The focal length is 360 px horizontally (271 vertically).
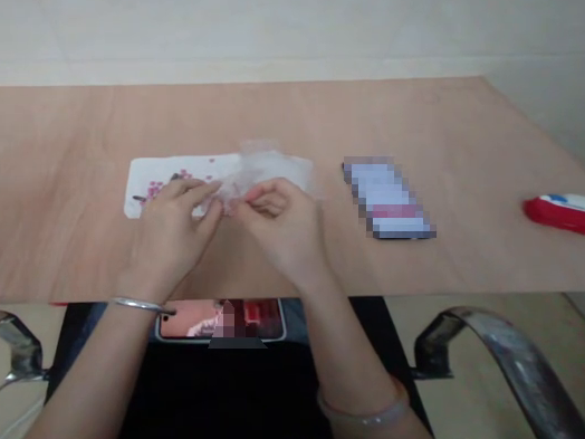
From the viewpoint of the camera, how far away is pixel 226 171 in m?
0.528

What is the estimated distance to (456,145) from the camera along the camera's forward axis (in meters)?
0.634

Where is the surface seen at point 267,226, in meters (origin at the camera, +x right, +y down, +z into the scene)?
(-0.021, 0.008, 0.310)

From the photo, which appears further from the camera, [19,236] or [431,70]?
[431,70]

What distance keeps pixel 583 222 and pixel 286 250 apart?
1.479 feet

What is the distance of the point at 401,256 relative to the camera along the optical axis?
51.5 cm

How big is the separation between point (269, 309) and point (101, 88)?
59.7 centimetres

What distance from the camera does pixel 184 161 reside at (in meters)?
0.535

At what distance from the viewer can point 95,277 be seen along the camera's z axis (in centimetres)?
42.6

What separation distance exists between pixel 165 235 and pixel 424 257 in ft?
1.132

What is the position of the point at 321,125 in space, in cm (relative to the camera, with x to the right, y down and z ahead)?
(5.2, -21.2, 62.2)

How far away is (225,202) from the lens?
14.06 inches

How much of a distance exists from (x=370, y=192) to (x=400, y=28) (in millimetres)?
390

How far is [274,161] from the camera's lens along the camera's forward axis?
55.2cm

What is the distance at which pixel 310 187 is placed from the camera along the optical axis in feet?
1.774

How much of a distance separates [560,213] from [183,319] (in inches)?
20.12

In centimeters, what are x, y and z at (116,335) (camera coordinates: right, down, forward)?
(-12.9, 11.1, 27.5)

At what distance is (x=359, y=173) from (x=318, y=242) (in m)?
0.289

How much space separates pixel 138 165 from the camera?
0.516 m
